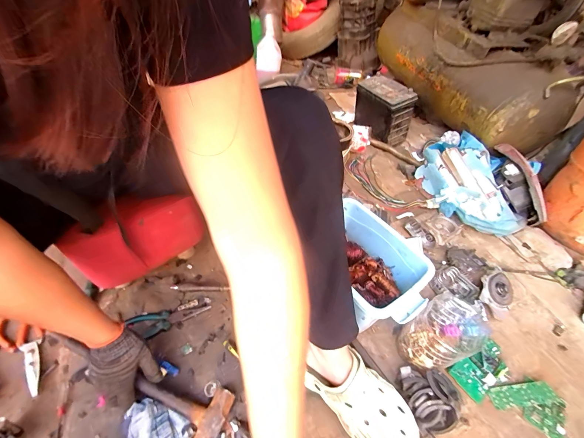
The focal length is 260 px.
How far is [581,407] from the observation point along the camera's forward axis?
52.1 centimetres

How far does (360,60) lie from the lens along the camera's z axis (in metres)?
1.652

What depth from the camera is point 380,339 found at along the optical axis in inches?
23.27

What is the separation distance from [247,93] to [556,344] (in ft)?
2.801

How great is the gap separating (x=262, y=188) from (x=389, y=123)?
992 millimetres

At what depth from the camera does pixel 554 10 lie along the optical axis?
2.985 feet

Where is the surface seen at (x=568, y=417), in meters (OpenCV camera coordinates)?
(0.533, 0.382, 0.510)

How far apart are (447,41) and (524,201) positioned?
697 millimetres

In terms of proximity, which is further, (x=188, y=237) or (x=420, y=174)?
(x=420, y=174)

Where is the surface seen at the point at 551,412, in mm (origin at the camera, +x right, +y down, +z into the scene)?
(493, 368, 503)

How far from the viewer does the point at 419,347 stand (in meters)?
0.533

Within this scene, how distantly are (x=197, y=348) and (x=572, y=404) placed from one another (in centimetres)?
76.0

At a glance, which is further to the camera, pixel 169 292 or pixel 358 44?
pixel 358 44

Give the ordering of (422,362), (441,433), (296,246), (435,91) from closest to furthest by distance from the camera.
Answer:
(296,246)
(441,433)
(422,362)
(435,91)

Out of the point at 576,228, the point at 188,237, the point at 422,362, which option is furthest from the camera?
the point at 576,228

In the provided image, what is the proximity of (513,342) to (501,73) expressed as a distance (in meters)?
0.856

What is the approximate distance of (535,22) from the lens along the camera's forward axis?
3.310 feet

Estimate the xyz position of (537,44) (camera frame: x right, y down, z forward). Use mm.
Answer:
(824, -585, 888)

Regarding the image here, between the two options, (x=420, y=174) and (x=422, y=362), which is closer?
(x=422, y=362)

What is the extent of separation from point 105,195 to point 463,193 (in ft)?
3.025

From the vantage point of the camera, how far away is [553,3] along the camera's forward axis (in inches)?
35.51

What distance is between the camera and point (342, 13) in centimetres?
155.1

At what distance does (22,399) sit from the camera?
1.537 feet
